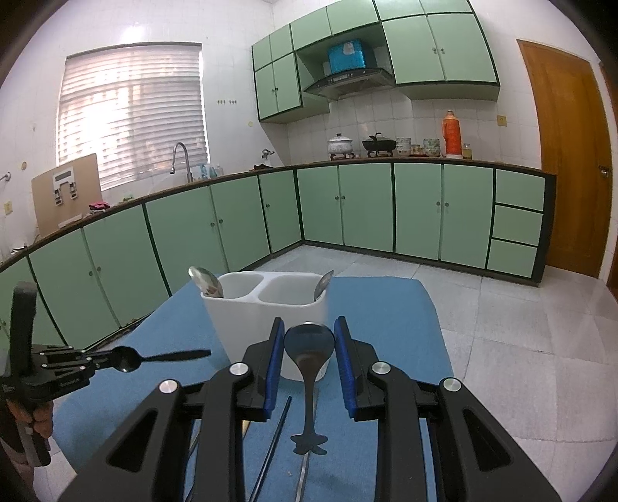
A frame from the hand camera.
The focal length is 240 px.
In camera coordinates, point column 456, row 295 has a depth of 121.7 cm.
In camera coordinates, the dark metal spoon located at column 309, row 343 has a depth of 11.0 cm.
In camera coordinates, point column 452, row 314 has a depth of 107.6 cm.
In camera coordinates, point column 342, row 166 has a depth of 176.3 cm.
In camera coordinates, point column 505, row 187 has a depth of 103.7 cm.
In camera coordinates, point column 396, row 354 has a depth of 29.6 cm.
